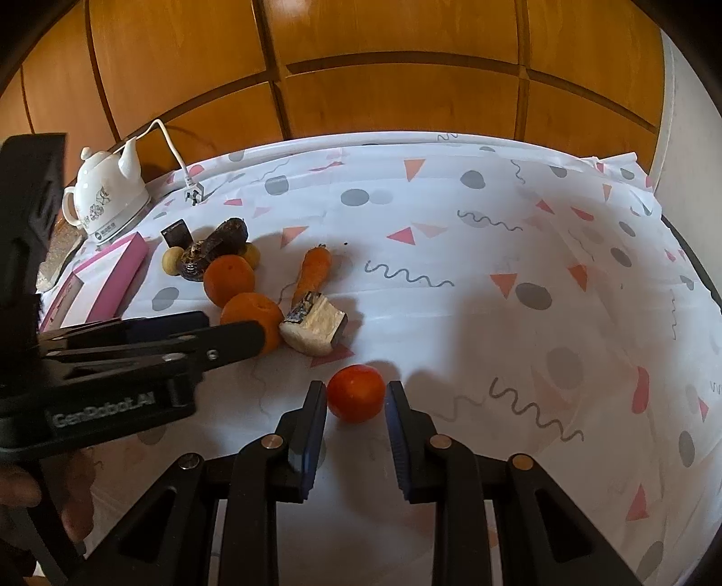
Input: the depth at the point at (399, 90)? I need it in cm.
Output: Its depth is about 31.4cm.
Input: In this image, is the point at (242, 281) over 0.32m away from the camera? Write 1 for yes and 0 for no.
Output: 0
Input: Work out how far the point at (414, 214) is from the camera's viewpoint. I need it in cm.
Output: It's about 25.6cm away.
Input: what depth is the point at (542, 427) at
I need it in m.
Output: It's 0.118m away.
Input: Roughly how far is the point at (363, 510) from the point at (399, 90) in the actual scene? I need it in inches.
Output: Close to 18.9in.
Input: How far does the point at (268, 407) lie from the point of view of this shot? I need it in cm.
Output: Around 14.5cm.
